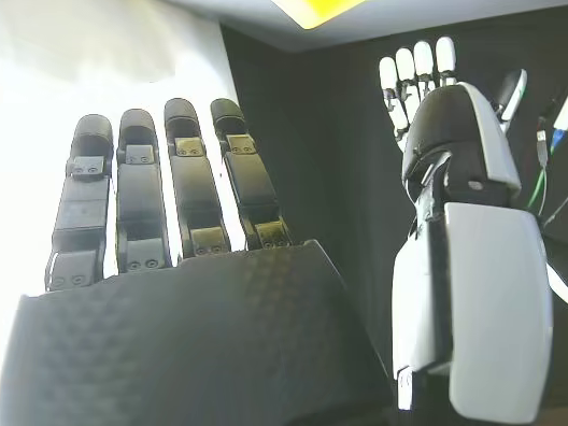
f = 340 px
I need to know: is the spot at pixel 144,79 nearer the camera than the spot at pixel 45,36 is?
no
For the spot at pixel 88,1 and the spot at pixel 40,126, whose distance to the camera is larger?
Probably the spot at pixel 88,1.
Is the spot at pixel 103,46 at less than 300 mm from the camera?
no
Find the distance between the spot at pixel 83,41 and the camera. Give it in mm.
437 mm, roughly.
How far into the scene is the spot at pixel 39,70, counting from the camera? Give it in mm.
It's roughly 390 mm from the lens.
Please give distance of the spot at pixel 83,41 from the spot at pixel 103,46. Give it in mm.
Close to 27 mm.
Find the real distance, not the image one, between the spot at pixel 45,36 and the spot at pixel 144,79. Give it in mm.
roughly 131 mm
